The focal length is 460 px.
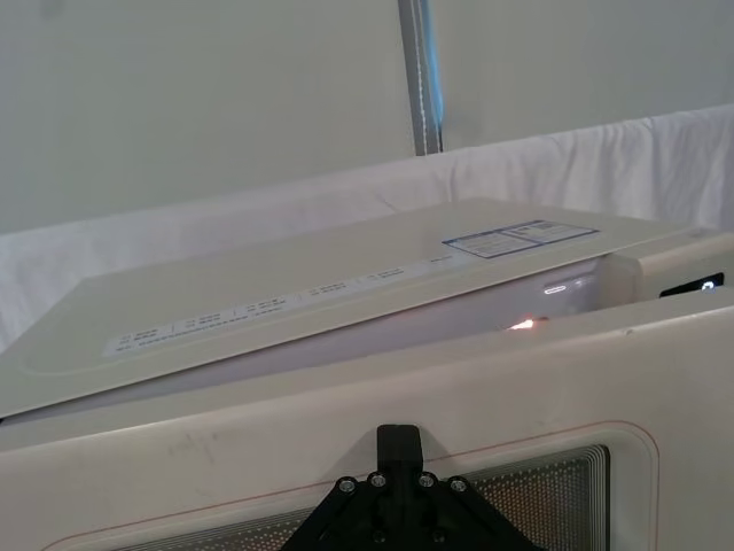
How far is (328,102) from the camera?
76.7 cm

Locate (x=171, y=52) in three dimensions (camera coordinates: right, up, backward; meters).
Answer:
(-0.300, 0.339, -0.681)

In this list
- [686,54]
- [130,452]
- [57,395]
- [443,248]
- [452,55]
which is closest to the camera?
[130,452]

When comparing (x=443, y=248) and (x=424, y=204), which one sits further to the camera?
(x=424, y=204)

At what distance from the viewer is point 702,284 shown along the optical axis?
0.268 m

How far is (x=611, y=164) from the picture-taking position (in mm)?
670

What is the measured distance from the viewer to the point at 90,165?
68.1cm

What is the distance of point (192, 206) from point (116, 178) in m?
0.273

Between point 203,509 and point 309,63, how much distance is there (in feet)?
2.379

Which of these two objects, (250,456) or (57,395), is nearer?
(250,456)

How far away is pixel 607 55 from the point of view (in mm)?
917

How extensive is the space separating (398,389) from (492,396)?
0.037 m

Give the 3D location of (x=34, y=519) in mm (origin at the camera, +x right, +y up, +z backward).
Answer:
(-119, -87, -161)

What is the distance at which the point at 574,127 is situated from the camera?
0.931 meters

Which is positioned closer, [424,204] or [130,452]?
[130,452]

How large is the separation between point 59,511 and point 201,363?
0.233 feet

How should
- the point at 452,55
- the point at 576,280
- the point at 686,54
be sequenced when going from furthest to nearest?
the point at 686,54, the point at 452,55, the point at 576,280

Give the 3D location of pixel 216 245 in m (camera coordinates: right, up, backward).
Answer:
(-0.173, 0.035, -0.511)

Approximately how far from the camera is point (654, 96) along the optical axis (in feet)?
3.200

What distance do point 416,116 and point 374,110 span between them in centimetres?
8.0

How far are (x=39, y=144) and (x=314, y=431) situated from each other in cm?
71.5

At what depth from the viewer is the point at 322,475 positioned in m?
0.171

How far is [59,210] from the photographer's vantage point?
0.680 meters
